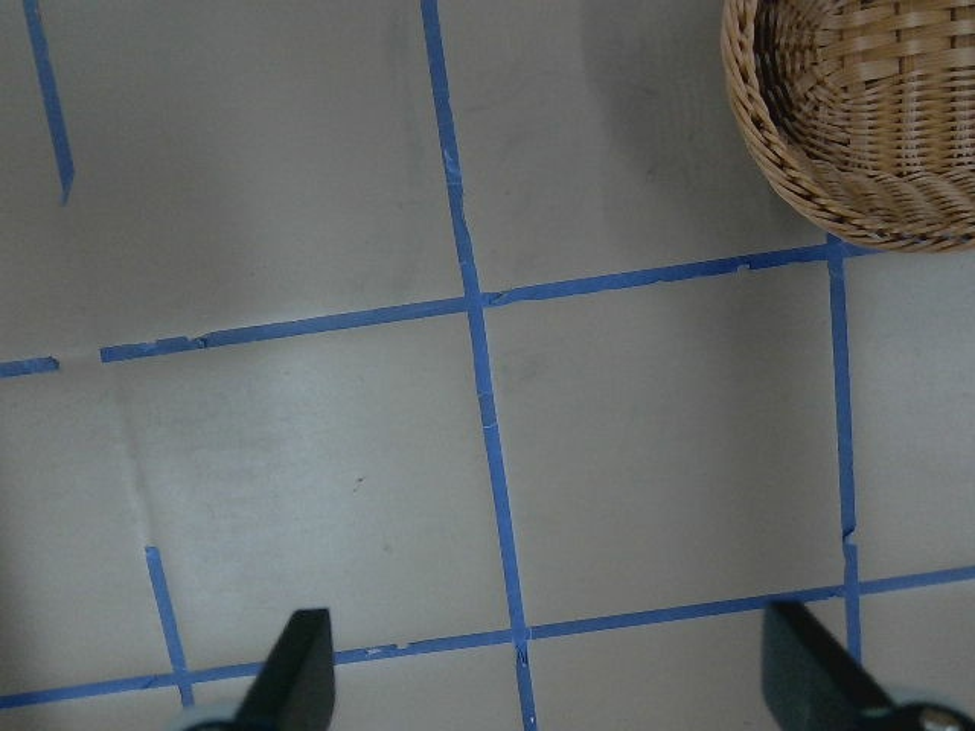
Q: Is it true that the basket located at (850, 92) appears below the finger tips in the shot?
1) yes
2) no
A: 2
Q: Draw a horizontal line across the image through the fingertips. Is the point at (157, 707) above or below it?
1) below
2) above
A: 1
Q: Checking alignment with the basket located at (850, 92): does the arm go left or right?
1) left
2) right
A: 2
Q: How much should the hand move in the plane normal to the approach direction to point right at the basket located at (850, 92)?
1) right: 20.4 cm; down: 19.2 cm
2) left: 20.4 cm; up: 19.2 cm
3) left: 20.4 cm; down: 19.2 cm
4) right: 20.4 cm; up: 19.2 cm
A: 4
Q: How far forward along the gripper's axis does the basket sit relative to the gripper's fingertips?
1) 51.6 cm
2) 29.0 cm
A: 2
